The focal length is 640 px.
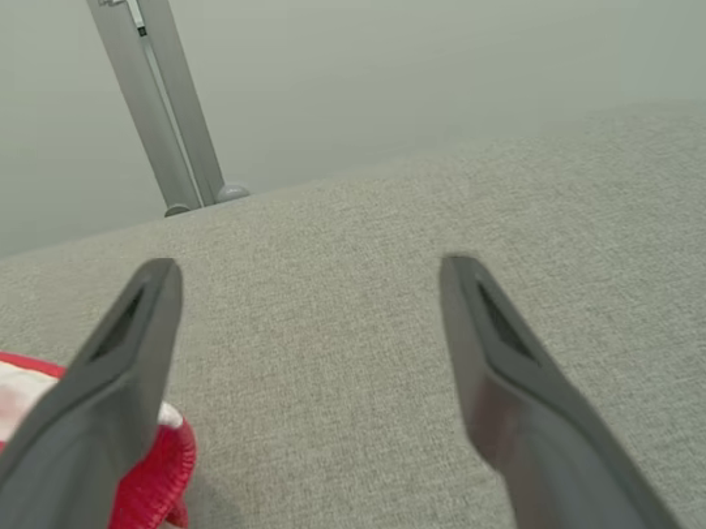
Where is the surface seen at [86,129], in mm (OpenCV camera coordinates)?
(-285, -144, 656)

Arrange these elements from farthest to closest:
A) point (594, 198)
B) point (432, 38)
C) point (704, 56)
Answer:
point (704, 56) > point (432, 38) > point (594, 198)

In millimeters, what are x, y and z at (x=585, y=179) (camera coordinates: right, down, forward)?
(129, -48, 371)

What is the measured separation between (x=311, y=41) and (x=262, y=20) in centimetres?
5.5

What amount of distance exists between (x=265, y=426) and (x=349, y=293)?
0.08 m

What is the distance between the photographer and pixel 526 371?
0.281ft

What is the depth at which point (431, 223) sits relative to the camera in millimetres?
352

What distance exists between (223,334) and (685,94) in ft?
2.20

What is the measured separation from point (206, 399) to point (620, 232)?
8.20 inches

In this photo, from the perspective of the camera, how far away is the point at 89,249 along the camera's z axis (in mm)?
410

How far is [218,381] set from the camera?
0.27 meters

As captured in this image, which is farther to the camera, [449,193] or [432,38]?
[432,38]

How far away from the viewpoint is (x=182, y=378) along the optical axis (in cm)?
27.6

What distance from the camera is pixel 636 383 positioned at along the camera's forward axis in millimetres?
241

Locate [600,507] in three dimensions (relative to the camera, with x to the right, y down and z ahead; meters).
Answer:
(0.025, 0.025, 0.070)

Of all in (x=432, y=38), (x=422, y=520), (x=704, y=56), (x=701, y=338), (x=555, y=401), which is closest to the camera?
(x=555, y=401)

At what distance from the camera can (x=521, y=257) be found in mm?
315

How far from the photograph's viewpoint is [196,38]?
2.087 ft

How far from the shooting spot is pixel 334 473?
228 millimetres

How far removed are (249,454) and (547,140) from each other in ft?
0.97

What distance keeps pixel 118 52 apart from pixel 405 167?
365 millimetres

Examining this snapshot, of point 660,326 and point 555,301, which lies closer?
point 660,326
